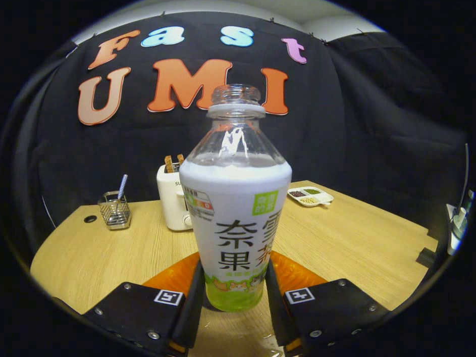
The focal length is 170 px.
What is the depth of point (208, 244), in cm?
8.5
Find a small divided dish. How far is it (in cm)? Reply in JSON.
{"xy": [310, 196], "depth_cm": 55.2}
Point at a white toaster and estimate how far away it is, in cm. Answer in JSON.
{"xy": [172, 203], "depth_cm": 34.6}
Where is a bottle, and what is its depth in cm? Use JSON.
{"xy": [234, 215], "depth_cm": 7.2}
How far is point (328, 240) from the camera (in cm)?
32.3
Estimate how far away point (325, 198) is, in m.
0.521
